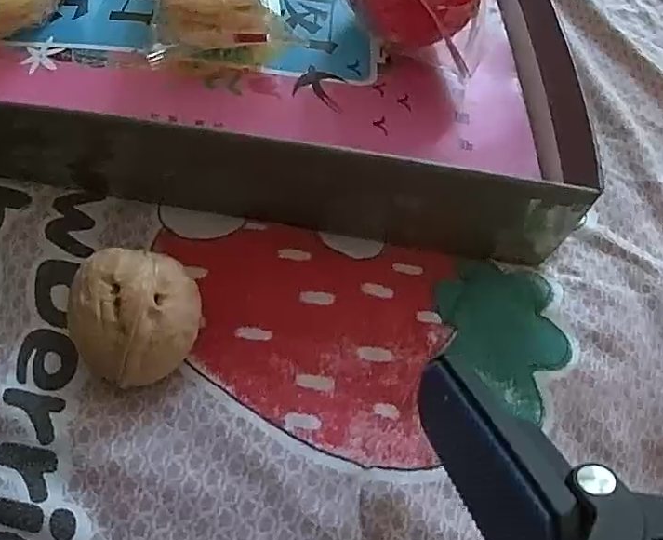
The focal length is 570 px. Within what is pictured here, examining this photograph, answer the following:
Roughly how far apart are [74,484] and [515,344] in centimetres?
12.0

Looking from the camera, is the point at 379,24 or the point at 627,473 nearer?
the point at 627,473

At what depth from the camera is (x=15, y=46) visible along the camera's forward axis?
180mm

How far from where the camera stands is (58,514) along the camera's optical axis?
4.34 inches

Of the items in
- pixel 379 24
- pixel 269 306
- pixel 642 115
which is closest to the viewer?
pixel 269 306

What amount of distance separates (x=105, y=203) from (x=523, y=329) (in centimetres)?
12.9

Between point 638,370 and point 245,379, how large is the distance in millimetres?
117

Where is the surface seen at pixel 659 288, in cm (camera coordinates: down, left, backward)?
(1.0, -11.3, -17.2)

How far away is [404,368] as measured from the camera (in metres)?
0.147

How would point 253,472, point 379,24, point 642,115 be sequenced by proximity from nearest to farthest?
point 253,472, point 379,24, point 642,115

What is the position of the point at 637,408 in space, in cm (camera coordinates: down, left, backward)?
(4.2, -9.2, -14.8)

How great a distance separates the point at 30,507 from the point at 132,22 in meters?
0.172

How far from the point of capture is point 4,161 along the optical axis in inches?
5.93

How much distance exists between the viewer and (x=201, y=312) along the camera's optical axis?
146 millimetres

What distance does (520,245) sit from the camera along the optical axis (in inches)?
6.51

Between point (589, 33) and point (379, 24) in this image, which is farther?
point (589, 33)

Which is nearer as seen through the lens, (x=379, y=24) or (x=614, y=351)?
(x=614, y=351)

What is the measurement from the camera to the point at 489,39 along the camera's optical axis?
8.57 inches

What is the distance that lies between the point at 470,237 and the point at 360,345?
4.6 centimetres

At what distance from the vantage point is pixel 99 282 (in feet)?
0.403

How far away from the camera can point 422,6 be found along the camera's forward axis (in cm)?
16.5

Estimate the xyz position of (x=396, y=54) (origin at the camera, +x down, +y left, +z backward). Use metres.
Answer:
(-0.079, -0.027, -0.205)

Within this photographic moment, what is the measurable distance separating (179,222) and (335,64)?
84 millimetres
